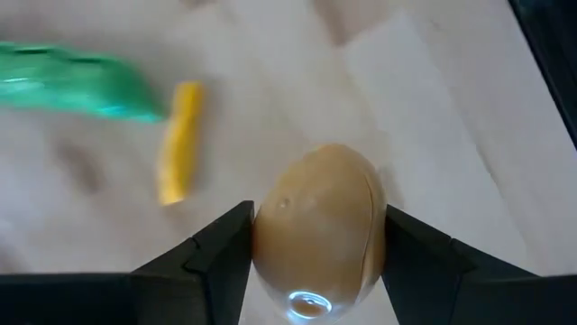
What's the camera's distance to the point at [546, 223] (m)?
0.169 m
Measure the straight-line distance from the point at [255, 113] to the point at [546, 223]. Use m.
0.180 m
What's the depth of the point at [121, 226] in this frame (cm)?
16.2 cm
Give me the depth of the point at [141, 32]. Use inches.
5.9 in
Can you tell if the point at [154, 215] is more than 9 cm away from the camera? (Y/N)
Y
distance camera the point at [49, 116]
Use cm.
15.2 cm
